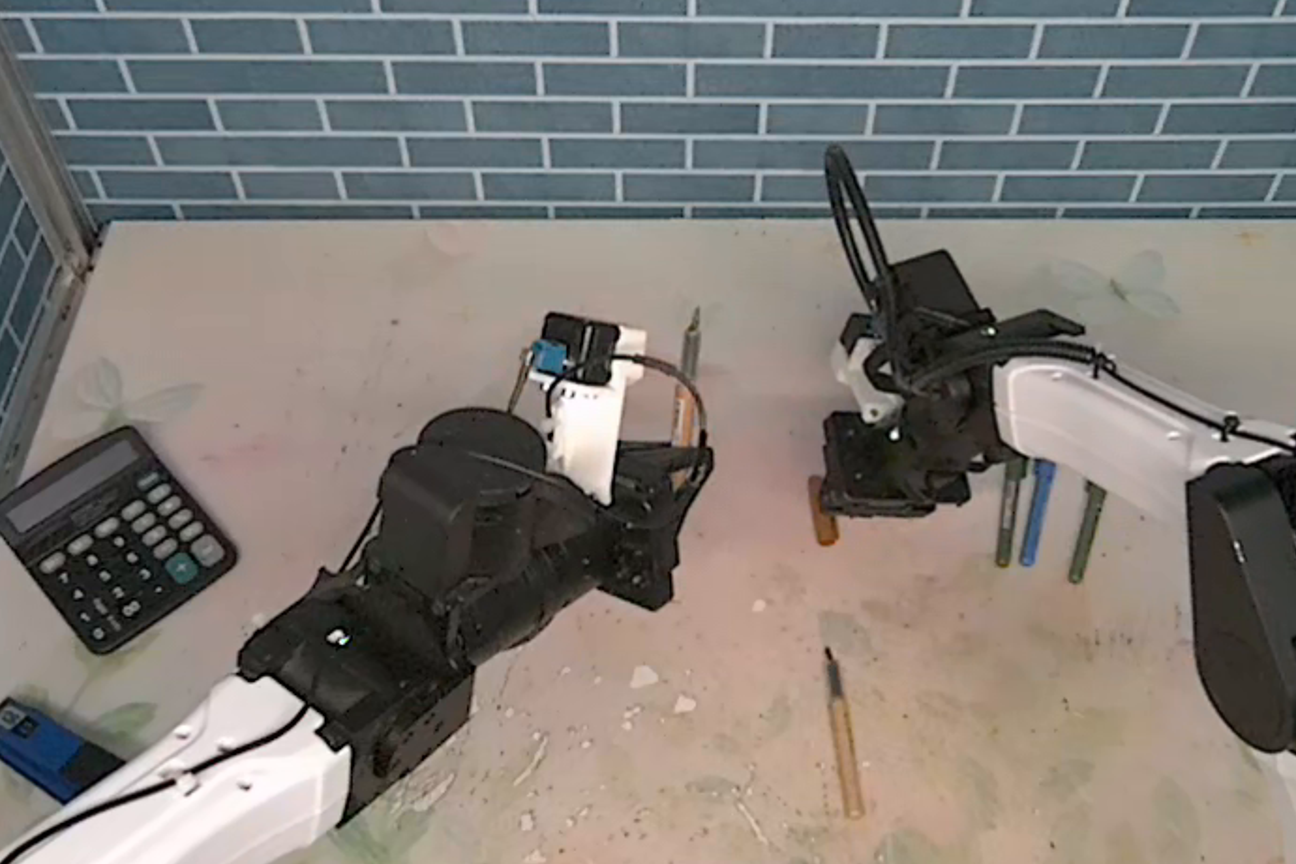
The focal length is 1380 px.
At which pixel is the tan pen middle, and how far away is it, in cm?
(837, 698), 94.9 cm
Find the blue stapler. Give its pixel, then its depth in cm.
(21, 737), 89.2 cm
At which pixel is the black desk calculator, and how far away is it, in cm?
(107, 533), 100.7 cm
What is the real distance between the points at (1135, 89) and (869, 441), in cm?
43.1
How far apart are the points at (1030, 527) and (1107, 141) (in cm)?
36.6
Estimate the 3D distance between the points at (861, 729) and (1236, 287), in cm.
56.4
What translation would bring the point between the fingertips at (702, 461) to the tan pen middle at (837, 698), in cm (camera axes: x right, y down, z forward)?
9.5, 17.6, 17.2
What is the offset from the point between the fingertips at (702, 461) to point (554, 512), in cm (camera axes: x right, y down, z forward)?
-7.4, 1.7, -9.9
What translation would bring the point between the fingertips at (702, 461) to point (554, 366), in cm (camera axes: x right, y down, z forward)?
-7.3, -5.5, -11.3
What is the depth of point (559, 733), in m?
0.93
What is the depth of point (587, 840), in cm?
89.1
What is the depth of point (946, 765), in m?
0.93
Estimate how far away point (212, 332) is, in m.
1.17
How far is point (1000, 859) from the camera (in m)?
0.89
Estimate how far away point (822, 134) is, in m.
1.18
